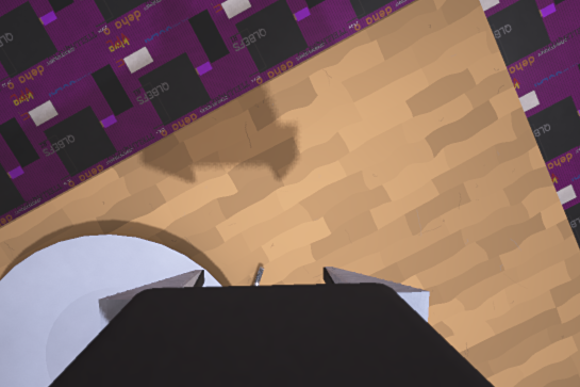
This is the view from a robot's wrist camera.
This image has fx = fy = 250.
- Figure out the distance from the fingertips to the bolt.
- 96 millimeters
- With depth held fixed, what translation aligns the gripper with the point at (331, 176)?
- right: 63 millimeters; up: 50 millimeters
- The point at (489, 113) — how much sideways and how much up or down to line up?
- right: 205 millimeters; up: 107 millimeters
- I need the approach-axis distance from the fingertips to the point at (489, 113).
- 96 millimeters
